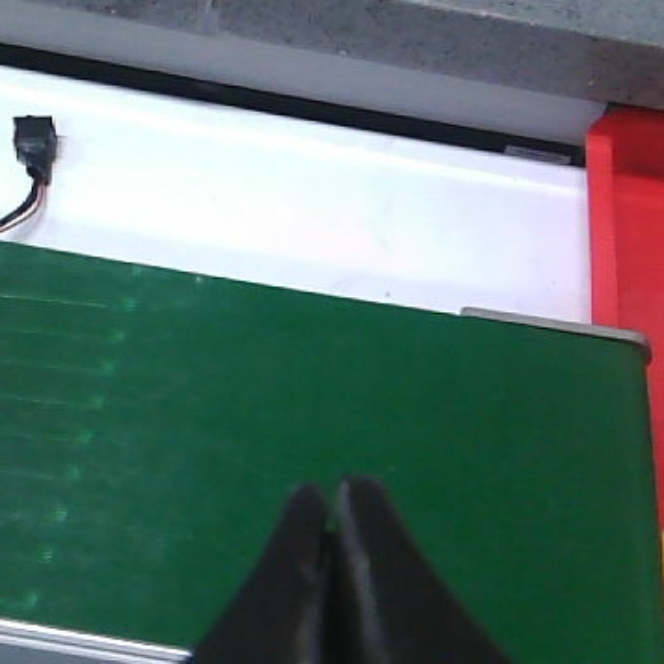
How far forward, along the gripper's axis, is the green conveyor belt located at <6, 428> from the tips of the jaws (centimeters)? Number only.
19.5
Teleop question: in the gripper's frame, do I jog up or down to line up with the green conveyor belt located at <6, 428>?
down
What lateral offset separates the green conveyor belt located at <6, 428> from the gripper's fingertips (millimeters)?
120 to the left
